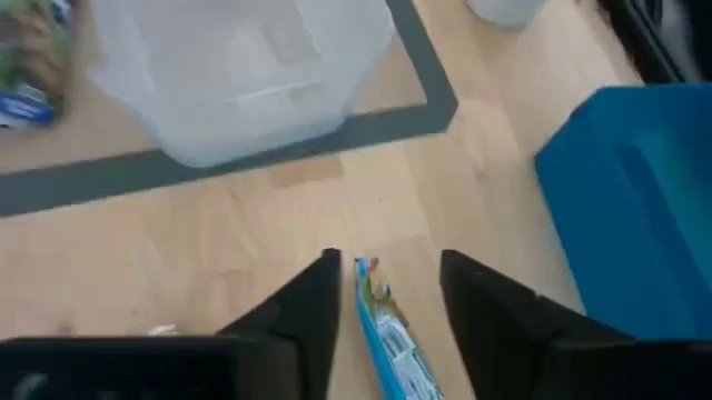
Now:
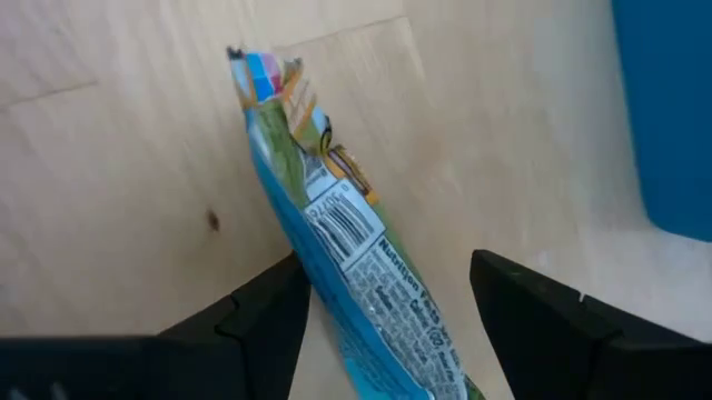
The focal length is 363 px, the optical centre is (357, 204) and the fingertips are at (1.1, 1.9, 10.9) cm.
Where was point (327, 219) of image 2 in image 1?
[389, 337]
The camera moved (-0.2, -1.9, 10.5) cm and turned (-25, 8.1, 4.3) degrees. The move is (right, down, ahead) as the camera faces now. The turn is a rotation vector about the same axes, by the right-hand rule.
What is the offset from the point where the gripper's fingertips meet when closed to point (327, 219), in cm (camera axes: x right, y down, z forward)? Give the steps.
Match in image 1: (389, 337)
Lens distortion: small
Without the rotation = (389, 337) rotated by (25, -8.1, -4.3) degrees = (340, 172)
Disparity in y = 172 - 219 = -47 px
Pixels from centre = 172 - 204 = -32 px
Depth = (focal length * move down - pixels from centre * move ahead) / disparity = (363 * (-1.9) - (-32) * 10.5) / (-47) = (-689.7 - (-336)) / (-47) = -353.7 / (-47) = 7.5 cm
Right of the camera = (x - centre x) * depth / focal length = (327 - 357) * 7.5 / 363 = -0.6 cm
Down from the camera = (y - centre y) * depth / focal length = (219 - 204) * 7.5 / 363 = 0.3 cm
From the fingertips = (right, down, depth) - fingertips = (-0.6, 0.3, 7.5) - (1.1, 1.9, 10.9) = (-1.7, -1.6, -3.4) cm
Would the fingertips close on that exact spot? no
